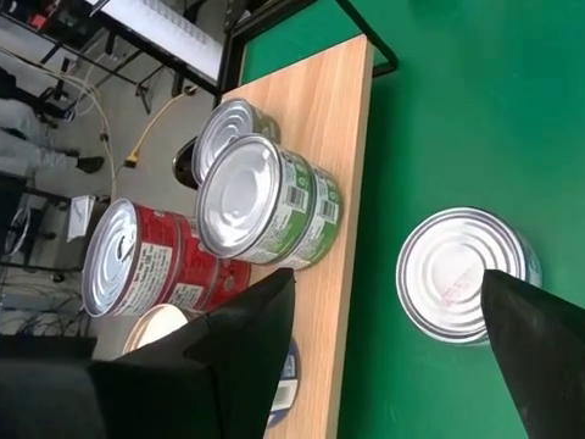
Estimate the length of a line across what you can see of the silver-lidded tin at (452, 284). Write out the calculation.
Real span ≈ 8.1 cm
Opposite edges: (416, 325), (506, 224)
Span in pixels = √((506 - 416)² + (325 - 224)²) = 135 px
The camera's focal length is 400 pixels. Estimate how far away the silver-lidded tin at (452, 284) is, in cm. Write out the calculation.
Distance from the camera = focal length × real span / span in pixels = 400 × 8.1 / 135 = 24.0 cm
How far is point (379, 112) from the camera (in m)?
0.352
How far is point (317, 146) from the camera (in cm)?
32.1
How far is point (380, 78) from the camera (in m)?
0.362
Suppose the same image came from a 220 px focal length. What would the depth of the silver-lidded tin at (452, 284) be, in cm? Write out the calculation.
Distance from the camera = focal length × real span / span in pixels = 220 × 8.1 / 135 = 13.2 cm
